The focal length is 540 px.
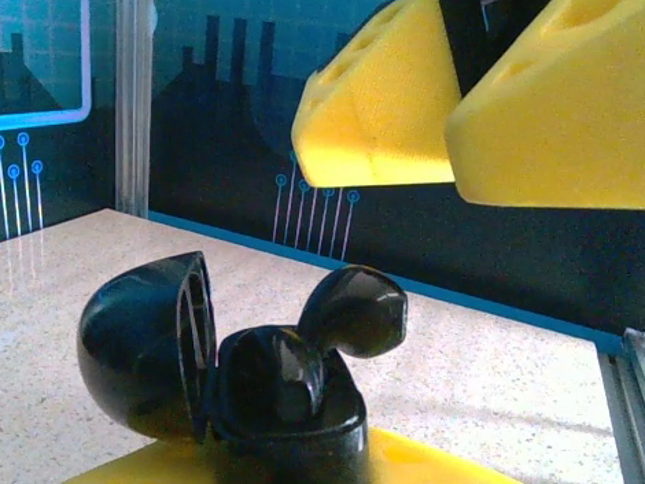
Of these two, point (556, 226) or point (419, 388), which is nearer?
point (419, 388)

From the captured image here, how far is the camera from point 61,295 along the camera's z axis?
0.548 m

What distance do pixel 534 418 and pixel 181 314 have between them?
465 millimetres

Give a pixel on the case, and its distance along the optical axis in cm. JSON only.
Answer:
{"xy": [283, 480], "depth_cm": 5.9}

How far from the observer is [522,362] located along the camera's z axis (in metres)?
0.555

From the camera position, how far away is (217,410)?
0.209 ft

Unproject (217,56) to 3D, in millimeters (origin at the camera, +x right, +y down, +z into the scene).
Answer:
(-150, -263, 760)

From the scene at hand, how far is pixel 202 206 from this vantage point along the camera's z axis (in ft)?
2.748

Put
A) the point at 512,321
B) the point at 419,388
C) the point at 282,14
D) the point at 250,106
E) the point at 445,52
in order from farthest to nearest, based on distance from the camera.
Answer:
1. the point at 250,106
2. the point at 282,14
3. the point at 512,321
4. the point at 419,388
5. the point at 445,52

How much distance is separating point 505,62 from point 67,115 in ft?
2.466

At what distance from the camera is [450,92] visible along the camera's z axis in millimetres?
152

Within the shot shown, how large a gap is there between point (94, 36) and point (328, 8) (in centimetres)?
32.9

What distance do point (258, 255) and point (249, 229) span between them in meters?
0.099

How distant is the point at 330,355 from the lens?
0.261 ft

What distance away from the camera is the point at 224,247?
0.739 metres

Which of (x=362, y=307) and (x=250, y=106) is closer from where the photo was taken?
(x=362, y=307)

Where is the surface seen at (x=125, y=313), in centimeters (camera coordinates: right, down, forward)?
(-2.4, 0.9, 6.3)

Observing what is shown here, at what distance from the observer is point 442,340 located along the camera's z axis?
22.63 inches
